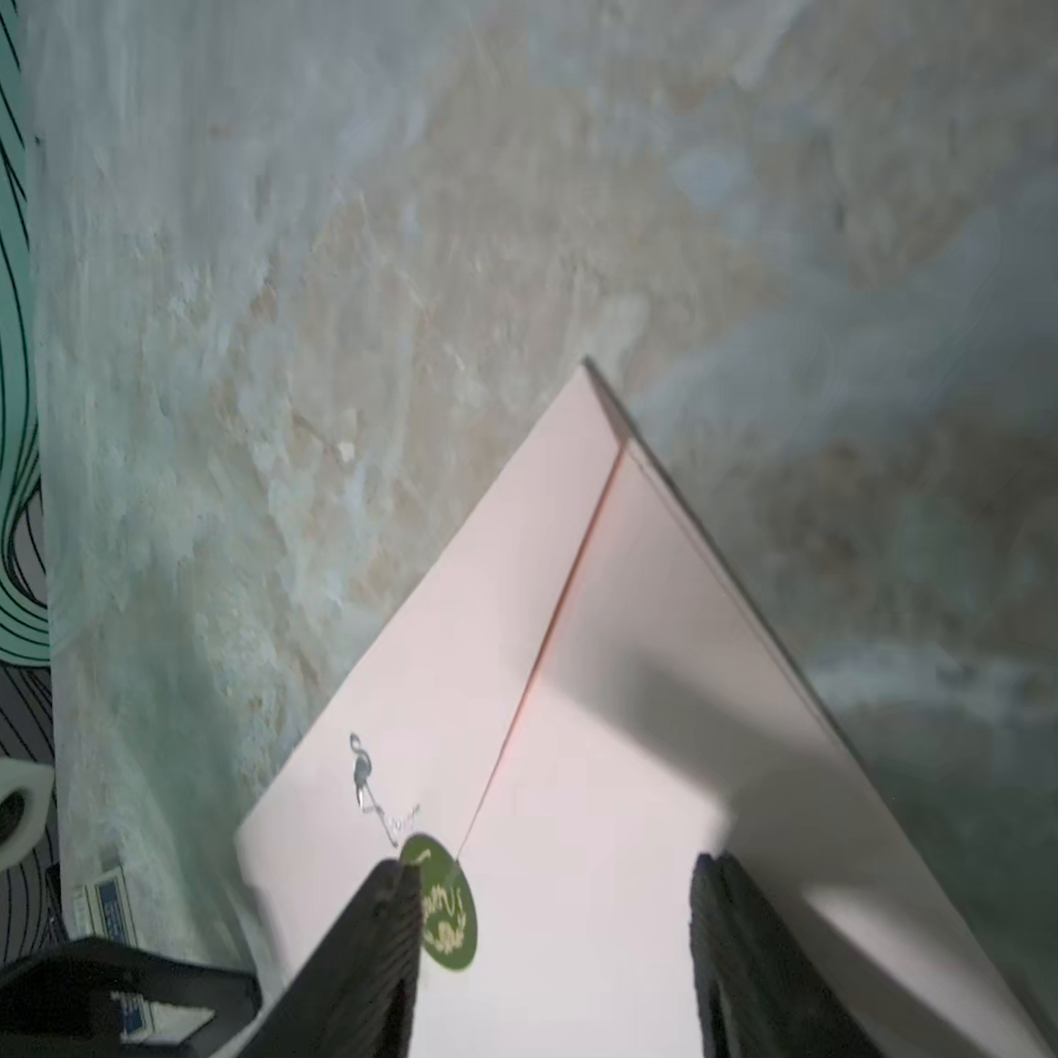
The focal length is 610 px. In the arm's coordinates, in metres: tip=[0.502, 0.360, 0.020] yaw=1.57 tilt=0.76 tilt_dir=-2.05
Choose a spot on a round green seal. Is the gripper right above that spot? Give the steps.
Round green seal: pixel (451, 917)
Spot straight below the gripper: (623, 827)
Gap right in the picture ≈ -0.049 m
Gap up in the picture ≈ -0.042 m
Picture right, in the arm's axes = (cos(yaw), sin(yaw)) = (cos(1.57), sin(1.57)) = (0.001, 1.000)
Picture up, in the arm's axes = (-sin(yaw), cos(yaw)) = (-1.000, 0.001)
Move = gap right × picture right + gap up × picture up = -0.049 × (0.001, 1.000) + (-0.042) × (-1.000, 0.001) = (0.042, -0.049) m
Target = tip + move = (0.502, 0.360) + (0.042, -0.049) = (0.544, 0.311) m
Length of the move = √(0.042² + (-0.049)²) = 0.065 m
Lined up (within 0.02 m)? 0.065 ≥ 0.02, so no
